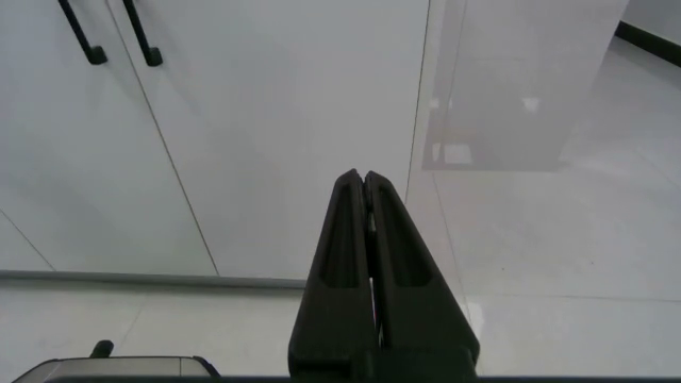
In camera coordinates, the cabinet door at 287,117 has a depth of 48.6cm.
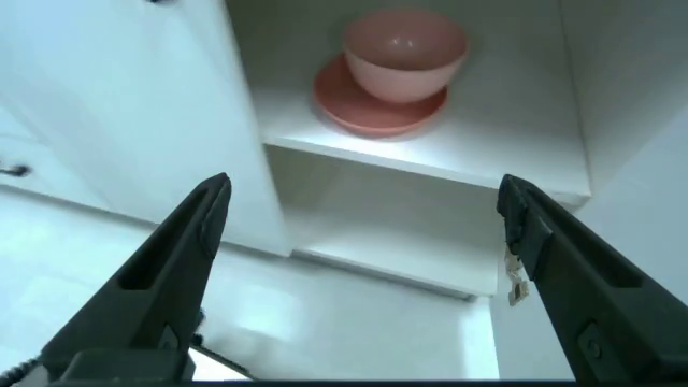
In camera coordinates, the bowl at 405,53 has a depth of 44.8cm.
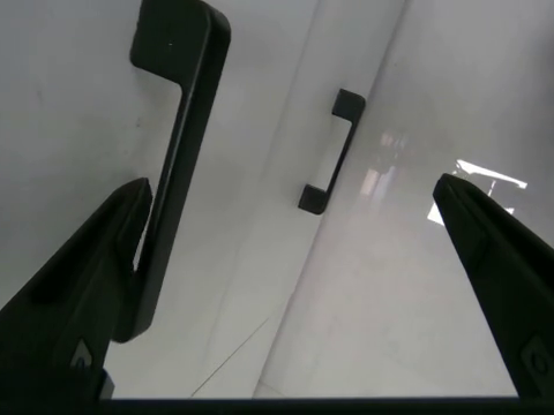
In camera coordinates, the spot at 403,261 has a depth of 50.9cm.
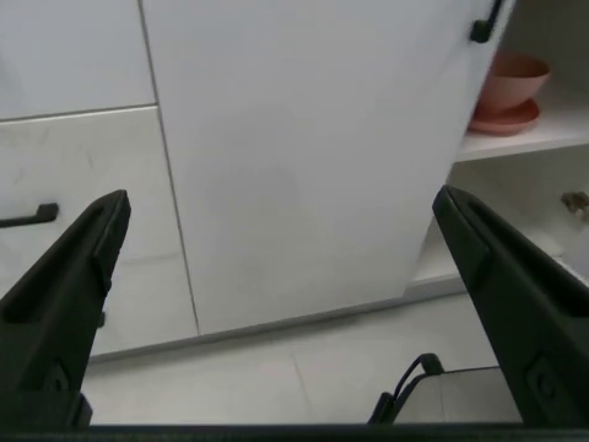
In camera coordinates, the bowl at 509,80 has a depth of 61.5cm.
